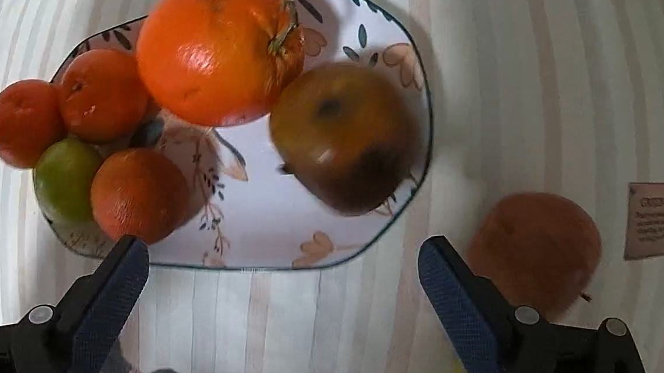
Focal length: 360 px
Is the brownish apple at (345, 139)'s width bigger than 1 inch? Yep
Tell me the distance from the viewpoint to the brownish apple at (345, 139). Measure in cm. Looks like 12.6 centimetres.
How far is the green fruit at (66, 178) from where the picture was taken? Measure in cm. Its depth is about 18.1 centimetres.
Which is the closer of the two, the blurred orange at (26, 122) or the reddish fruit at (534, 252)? The reddish fruit is nearer.
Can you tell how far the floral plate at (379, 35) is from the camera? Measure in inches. I'd say 7.1 inches.
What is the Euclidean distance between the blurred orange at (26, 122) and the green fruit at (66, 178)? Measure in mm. Roughly 52 millimetres.
